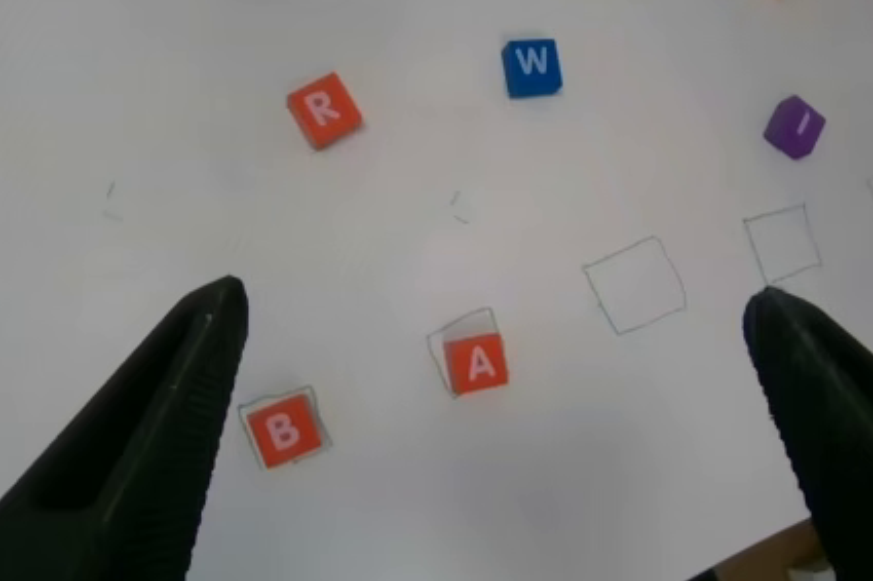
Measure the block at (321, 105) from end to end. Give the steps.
Physical span ≈ 3.1 cm
Edges: (310, 85), (340, 137)
Span in pixels = √((340 − 310)² + (137 − 85)²) = 60 px
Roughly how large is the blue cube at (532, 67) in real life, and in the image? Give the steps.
Physical span ≈ 3.2 cm
Edges: (529, 40), (535, 95)
Span in pixels = √((535 − 529)² + (95 − 40)²) = 55 px
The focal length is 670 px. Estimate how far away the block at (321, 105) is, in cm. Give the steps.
Distance from the camera = focal length × physical span / span in pixels = 670 × 3.1 / 60 = 34.6 cm
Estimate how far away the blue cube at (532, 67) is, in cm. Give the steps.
Distance from the camera = focal length × physical span / span in pixels = 670 × 3.2 / 55 = 39.0 cm
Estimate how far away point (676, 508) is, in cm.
41.2
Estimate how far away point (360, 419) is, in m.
0.37
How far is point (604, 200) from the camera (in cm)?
41.2
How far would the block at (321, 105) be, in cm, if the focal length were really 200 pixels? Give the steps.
Distance from the camera = focal length × physical span / span in pixels = 200 × 3.1 / 60 = 10.3 cm
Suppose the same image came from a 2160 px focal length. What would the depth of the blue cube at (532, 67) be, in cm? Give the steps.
Distance from the camera = focal length × physical span / span in pixels = 2160 × 3.2 / 55 = 125.7 cm
